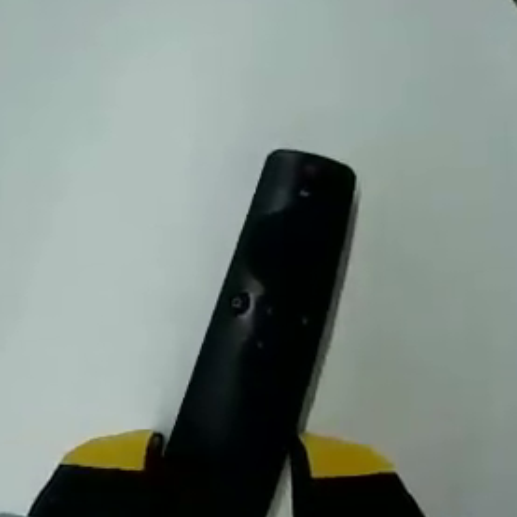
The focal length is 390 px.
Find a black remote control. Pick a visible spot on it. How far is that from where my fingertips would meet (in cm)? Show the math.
Where the fingertips would meet: at (221, 390), depth ~ 12.4 cm
Black remote control: at (232, 439), depth ~ 10.6 cm
Forward = object depth - fingertip depth = 10.6 - 12.4 = -1.8 cm
Right of the fingertips ~ 0.3 cm
Down from the fingertips ~ 0.9 cm
Total distance = sqrt(forward**2 + right**2 + down**2) = sqrt((-1.8)**2 + 0.3**2 + 0.9**2) = 2.0 cm
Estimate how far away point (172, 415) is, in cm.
13.0
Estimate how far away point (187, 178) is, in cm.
17.0
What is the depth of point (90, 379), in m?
0.135
